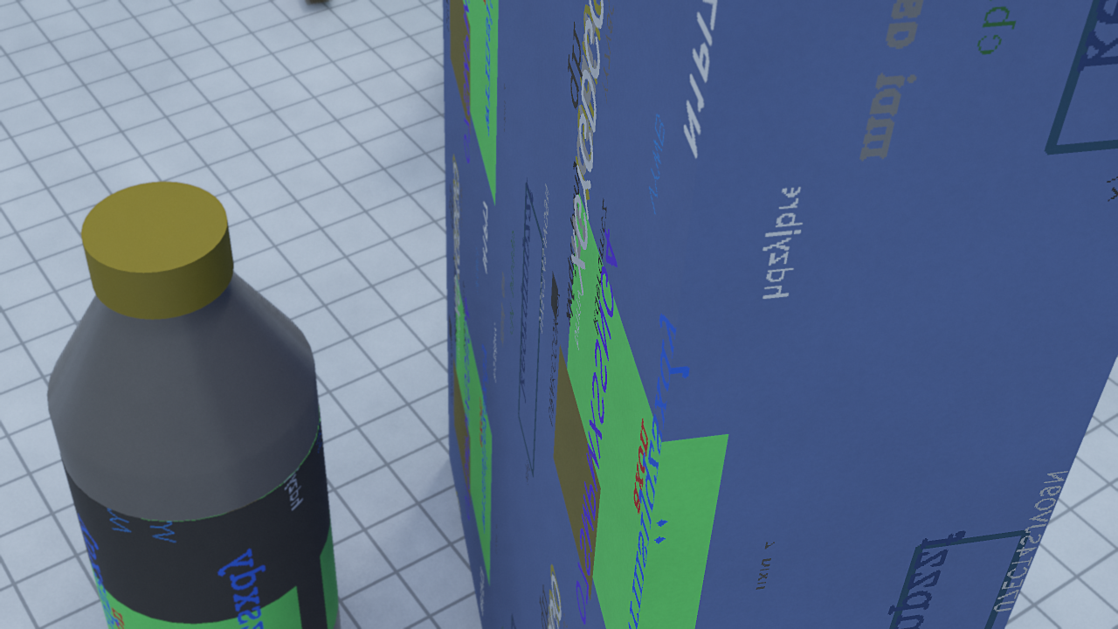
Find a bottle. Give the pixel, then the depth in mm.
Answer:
[191,428], 323 mm

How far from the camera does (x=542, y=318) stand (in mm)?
260

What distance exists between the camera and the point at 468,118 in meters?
0.332

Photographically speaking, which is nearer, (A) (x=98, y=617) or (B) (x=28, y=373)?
(A) (x=98, y=617)

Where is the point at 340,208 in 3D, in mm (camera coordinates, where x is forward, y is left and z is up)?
(556, 81, 39)

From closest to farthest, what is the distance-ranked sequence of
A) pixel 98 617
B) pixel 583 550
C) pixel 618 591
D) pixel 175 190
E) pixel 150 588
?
pixel 618 591 < pixel 583 550 < pixel 175 190 < pixel 150 588 < pixel 98 617

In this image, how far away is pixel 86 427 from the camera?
12.84 inches

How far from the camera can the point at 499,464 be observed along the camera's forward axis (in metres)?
0.343

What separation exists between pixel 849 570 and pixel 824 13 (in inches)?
3.63

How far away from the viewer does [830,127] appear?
15.3 centimetres

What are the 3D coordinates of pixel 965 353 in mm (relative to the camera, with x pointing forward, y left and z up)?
(181, -49, -5)

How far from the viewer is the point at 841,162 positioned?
156 mm

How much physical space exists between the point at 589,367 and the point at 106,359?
5.57 inches

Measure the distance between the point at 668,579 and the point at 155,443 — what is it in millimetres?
158

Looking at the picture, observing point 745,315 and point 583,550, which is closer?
point 745,315

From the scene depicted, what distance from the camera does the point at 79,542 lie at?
1.442 feet

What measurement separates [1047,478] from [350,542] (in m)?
0.277

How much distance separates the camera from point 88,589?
0.427 metres
